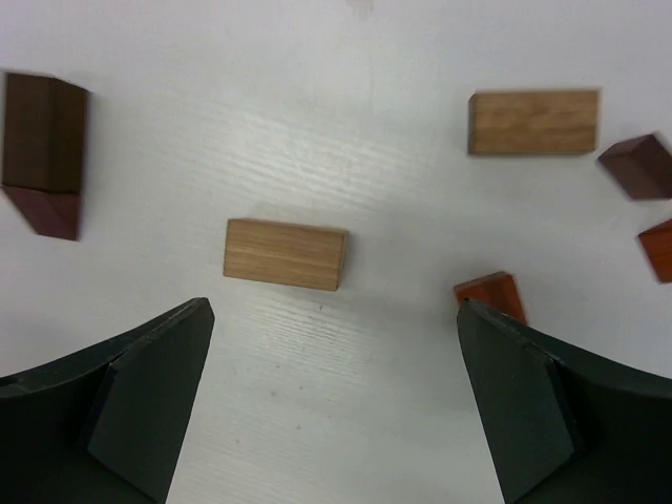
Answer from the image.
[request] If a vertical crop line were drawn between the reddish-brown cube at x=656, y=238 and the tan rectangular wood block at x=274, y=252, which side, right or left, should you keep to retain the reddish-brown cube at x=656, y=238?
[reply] right
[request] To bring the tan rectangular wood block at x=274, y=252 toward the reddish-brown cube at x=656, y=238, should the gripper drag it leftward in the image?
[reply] no
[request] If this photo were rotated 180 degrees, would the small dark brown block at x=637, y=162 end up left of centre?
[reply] yes
